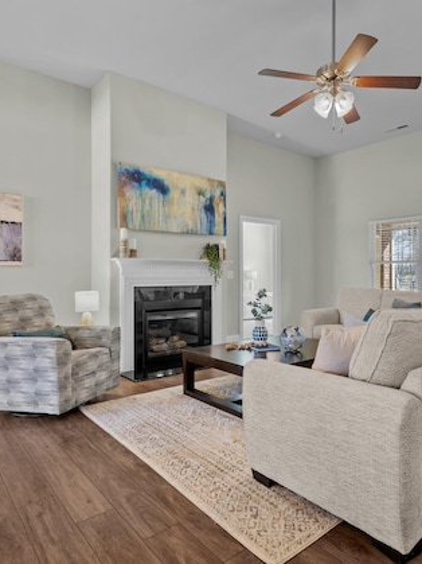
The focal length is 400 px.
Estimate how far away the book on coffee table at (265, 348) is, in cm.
347.6
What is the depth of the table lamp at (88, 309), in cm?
429.3
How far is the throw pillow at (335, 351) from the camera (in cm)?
195.2
